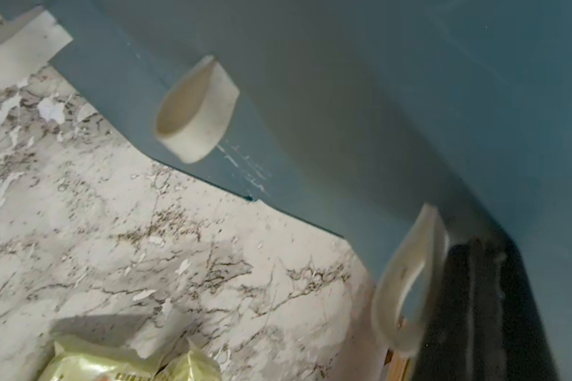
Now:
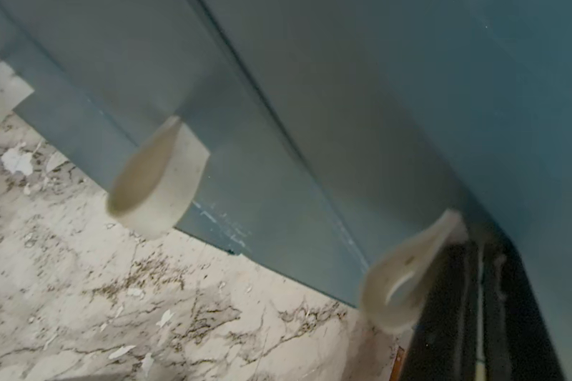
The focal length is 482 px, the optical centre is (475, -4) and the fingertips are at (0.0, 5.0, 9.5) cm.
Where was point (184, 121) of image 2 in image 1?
[217, 61]
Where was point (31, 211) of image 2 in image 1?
[63, 158]
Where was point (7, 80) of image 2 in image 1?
[50, 28]
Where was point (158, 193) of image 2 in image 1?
[196, 121]
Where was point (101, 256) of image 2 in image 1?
[126, 204]
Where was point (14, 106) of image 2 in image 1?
[53, 54]
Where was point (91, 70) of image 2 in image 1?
[132, 12]
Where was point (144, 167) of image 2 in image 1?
[185, 96]
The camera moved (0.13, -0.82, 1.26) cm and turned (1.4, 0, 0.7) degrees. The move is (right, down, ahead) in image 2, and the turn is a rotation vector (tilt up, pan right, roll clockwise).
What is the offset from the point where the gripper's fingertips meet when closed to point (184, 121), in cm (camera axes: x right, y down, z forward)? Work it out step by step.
Match in image 1: (217, 61)
Lens distortion: small
With the camera's turn undone = (217, 61) rotated by (-1.4, 0, -0.7) degrees = (217, 76)
Shift in y = 76 - 121 = -45 px
Pixels from centre = 76 - (-4) = 80 px
Depth = (focal length · move down - pixels from centre · move ahead) / shift = (482 · (-0.82) - 80 · 1.26) / (-45) = (-395.24 - 100.8) / (-45) = -496.04 / (-45) = 11.0 cm
Right of the camera ≈ -6.7 cm
Down from the camera ≈ 2.7 cm
From the fingertips = (right, down, depth) - fingertips = (-6.7, 2.7, 11.0) - (0.0, 5.0, 9.5) = (-6.7, -2.3, 1.5) cm
Would closing now pinch that exact spot? no
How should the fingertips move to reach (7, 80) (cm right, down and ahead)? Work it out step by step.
Match in image 1: (50, 28)
Lens distortion: small
With the camera's turn undone = (50, 28) rotated by (-1.4, 0, -0.7) degrees = (50, 45)
Shift in x = 50 - 7 = 43 px
Pixels from centre = 50 - 475 = -425 px
Depth = (focal length · move right - pixels from centre · move ahead) / shift = (482 · 0.13 - (-425) · 1.26) / 43 = (62.66 - (-535.5)) / 43 = 598.16 / 43 = 13.9 cm
Right of the camera ≈ -13.6 cm
Down from the camera ≈ 2.3 cm
From the fingertips = (right, down, depth) - fingertips = (-13.6, 2.3, 13.9) - (0.0, 5.0, 9.5) = (-13.6, -2.7, 4.4) cm
Would closing now pinch that exact spot? no
